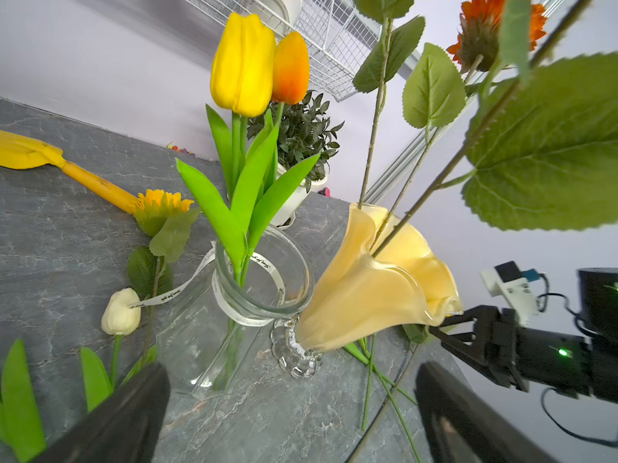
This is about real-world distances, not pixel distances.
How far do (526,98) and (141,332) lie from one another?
1.210ft

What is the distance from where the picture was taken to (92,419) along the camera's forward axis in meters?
0.067

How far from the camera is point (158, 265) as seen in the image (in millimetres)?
322

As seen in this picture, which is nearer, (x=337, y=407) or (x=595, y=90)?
(x=595, y=90)

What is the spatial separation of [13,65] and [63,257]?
32.9 centimetres

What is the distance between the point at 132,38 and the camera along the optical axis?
40.0 cm

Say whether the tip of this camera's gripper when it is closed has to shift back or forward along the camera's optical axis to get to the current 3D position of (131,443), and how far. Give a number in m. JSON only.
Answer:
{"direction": "back", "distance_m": 0.021}

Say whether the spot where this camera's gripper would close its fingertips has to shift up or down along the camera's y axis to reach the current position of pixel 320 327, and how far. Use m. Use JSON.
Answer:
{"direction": "down", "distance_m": 0.061}

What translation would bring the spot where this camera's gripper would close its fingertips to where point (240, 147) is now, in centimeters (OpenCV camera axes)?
(-4.0, -10.5, 8.3)

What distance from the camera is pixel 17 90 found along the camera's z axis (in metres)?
0.378

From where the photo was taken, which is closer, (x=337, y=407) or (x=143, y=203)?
(x=143, y=203)

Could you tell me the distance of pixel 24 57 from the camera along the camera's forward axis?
0.361 meters

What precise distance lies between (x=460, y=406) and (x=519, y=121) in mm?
114

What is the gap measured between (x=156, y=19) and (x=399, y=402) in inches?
28.24

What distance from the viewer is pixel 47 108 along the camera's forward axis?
0.407 metres

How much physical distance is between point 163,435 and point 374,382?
0.332 m

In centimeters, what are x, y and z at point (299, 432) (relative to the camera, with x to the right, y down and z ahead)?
(-1.3, 23.5, 32.8)

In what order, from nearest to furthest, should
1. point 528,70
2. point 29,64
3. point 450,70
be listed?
point 528,70 → point 450,70 → point 29,64

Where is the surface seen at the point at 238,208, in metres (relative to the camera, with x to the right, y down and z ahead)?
(-0.051, -0.015, 0.181)

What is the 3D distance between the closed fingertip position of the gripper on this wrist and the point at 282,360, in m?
0.305

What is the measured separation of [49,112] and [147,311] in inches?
15.68

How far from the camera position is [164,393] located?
89 millimetres

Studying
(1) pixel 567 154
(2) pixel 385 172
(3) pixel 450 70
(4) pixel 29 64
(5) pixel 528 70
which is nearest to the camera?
(5) pixel 528 70

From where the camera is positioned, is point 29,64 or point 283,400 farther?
point 29,64

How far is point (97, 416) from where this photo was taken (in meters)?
0.068

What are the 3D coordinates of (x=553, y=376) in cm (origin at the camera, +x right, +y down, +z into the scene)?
(25.2, 14.1, 29.5)

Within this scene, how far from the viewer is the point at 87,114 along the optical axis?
0.438m
